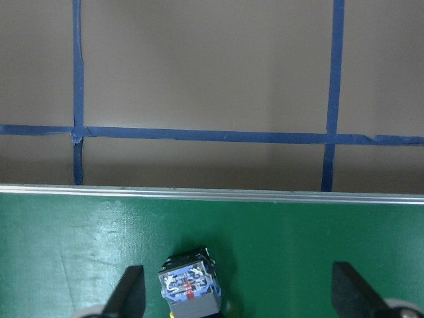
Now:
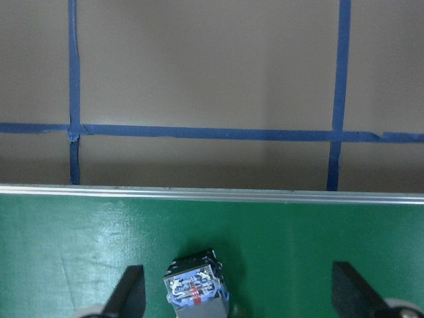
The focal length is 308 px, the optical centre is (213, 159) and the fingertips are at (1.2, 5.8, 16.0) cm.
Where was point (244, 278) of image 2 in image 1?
[236, 275]
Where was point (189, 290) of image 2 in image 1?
[183, 285]
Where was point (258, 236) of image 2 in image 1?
[251, 235]
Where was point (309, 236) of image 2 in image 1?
[304, 235]
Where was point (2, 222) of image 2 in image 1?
[3, 220]
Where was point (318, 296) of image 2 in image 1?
[313, 294]
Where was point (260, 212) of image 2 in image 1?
[254, 212]
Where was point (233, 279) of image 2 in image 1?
[226, 276]
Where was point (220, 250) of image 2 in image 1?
[214, 248]
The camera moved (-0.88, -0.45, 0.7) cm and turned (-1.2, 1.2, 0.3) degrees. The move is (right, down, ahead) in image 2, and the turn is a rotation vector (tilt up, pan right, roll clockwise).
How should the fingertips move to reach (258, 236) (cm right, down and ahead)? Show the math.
Match in image 1: (251, 235)
Lens distortion: small
Corrected for the turn = (251, 235) rotated by (1.2, -1.2, -0.3) degrees = (245, 228)
Parallax in x = 245 - 258 = -13 px
Pixels from centre = 245 - 213 = 32 px
Depth = (focal length × move right - pixels from centre × move ahead) / parallax = (308 × (-0.88) - 32 × 0.7) / (-13) = (-271.04 - 22.4) / (-13) = -293.44 / (-13) = 22.6 cm
Right of the camera = (x - centre x) × depth / focal length = (258 - 213) × 22.6 / 308 = 3.3 cm
Down from the camera = (y - centre y) × depth / focal length = (236 - 159) × 22.6 / 308 = 5.7 cm
Offset = (right, down, depth) - fingertips = (3.3, 5.7, 22.6) - (1.2, 5.8, 16.0) = (2.1, -0.1, 6.6) cm
Between the fingers? no
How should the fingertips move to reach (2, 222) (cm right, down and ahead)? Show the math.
Match in image 1: (3, 220)
Lens distortion: small
Corrected for the turn = (3, 220) rotated by (1.2, -1.2, -0.3) degrees = (-5, 215)
Parallax in x = -5 - 2 = -7 px, too small to triangulate
Estimated depth ≈ 23.0 cm
Right of the camera = (x - centre x) × depth / focal length = (2 - 213) × 23.0 / 308 = -15.8 cm
Down from the camera = (y - centre y) × depth / focal length = (222 - 159) × 23.0 / 308 = 4.7 cm
Offset = (right, down, depth) - fingertips = (-15.8, 4.7, 23.0) - (1.2, 5.8, 16.0) = (-17.0, -1.1, 7.0) cm
Between the fingers? no
